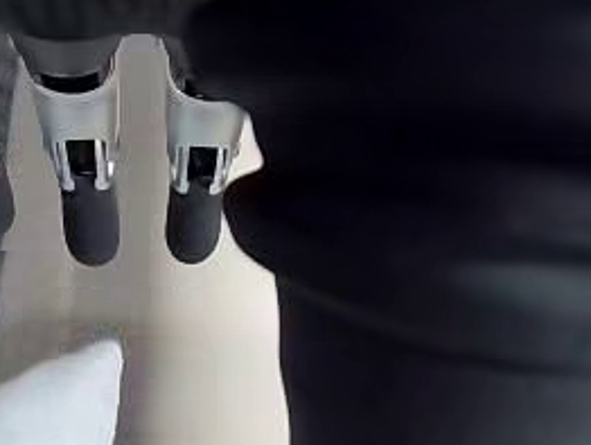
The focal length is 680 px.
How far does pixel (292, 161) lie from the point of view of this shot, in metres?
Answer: 0.072 metres
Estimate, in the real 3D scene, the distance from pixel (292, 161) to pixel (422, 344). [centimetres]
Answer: 2.3 centimetres
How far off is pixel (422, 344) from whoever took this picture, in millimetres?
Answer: 65 millimetres
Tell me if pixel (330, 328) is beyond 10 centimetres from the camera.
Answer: Nope
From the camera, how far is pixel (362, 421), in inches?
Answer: 2.7 inches
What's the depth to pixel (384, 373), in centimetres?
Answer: 6.6 centimetres
